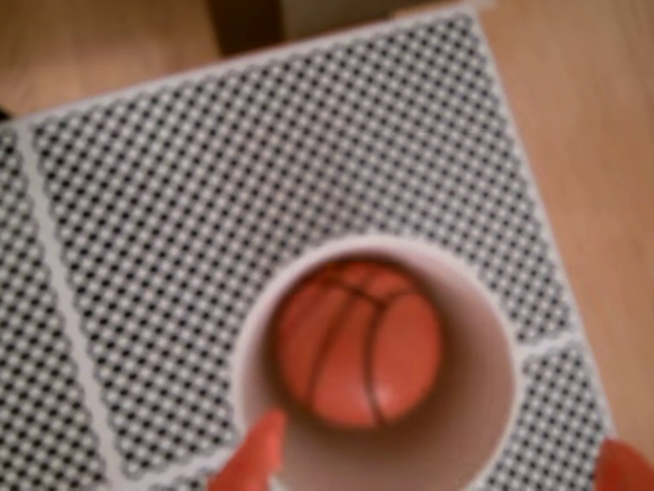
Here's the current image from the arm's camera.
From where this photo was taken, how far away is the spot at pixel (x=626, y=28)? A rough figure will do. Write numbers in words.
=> Twenty-three centimetres
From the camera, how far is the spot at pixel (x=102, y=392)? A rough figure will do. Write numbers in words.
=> Nineteen centimetres
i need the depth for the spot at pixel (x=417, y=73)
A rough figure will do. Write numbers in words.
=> Twenty-two centimetres
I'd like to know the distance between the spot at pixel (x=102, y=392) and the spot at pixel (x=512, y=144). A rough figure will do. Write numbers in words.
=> Twenty-eight centimetres
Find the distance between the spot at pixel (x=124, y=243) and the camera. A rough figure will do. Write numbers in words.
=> Twenty centimetres
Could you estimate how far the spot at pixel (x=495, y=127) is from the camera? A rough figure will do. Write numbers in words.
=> Twenty-two centimetres
